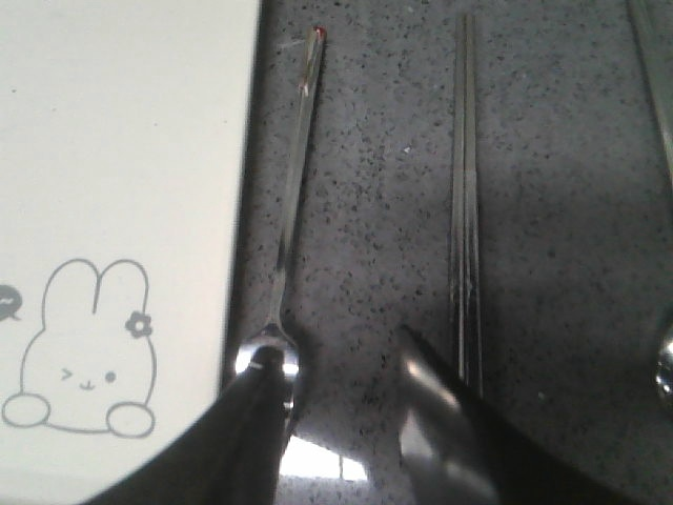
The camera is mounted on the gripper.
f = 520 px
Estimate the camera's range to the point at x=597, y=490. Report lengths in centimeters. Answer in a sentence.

The estimated depth of the point at x=597, y=490 from the camera is 6.3 centimeters.

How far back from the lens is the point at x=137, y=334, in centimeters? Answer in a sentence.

The depth of the point at x=137, y=334 is 22.0 centimeters.

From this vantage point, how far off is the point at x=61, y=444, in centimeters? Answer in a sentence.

The camera depth at the point at x=61, y=444 is 21.5 centimeters.

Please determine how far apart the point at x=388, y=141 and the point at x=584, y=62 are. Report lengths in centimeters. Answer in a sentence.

The distance from the point at x=388, y=141 to the point at x=584, y=62 is 9.1 centimeters.

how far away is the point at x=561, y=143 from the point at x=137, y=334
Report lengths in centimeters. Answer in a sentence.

As the crow flies, the point at x=137, y=334 to the point at x=561, y=143 is 19.6 centimeters.

